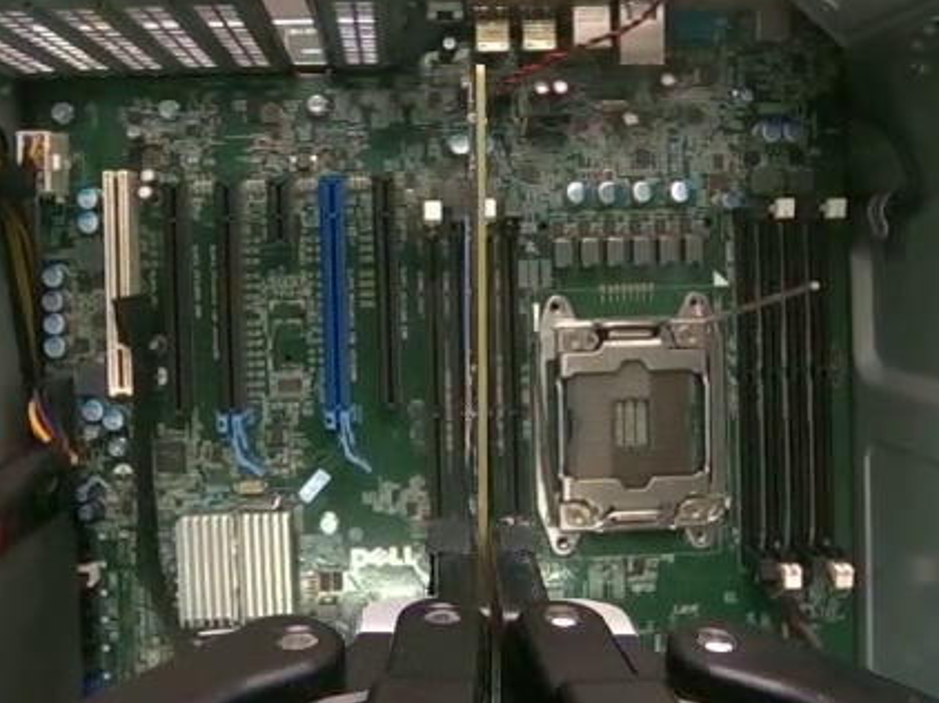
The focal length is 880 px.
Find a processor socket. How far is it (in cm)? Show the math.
Position in the image: (630, 408)
Edge pixels: (627, 319), (632, 528)
Size in pixels = sqrt((632 - 627)^2 + (528 - 319)^2) = 209 px
Real size: about 8.4 cm
Distance from the camera = focal length * real size / size in pixels = 880 * 8.4 / 209 = 35.4 cm
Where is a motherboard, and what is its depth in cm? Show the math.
Position in the image: (283, 437)
Edge pixels: (47, 368), (846, 323)
Size in pixels = sqrt((846 - 47)^2 + (368 - 323)^2) = 800 px
Real size: about 32.4 cm
Distance from the camera = focal length * real size / size in pixels = 880 * 32.4 / 800 = 35.6 cm
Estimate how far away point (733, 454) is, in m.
0.356
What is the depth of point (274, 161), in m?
0.351
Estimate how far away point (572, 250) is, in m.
0.352
